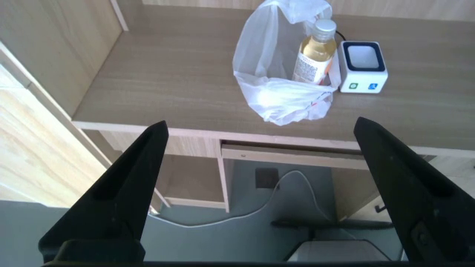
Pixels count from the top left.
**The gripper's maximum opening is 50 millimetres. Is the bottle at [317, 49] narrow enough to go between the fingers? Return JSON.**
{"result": false}

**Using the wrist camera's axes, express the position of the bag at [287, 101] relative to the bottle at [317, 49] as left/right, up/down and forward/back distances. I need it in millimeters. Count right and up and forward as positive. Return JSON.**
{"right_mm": -48, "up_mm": -90, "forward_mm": 27}

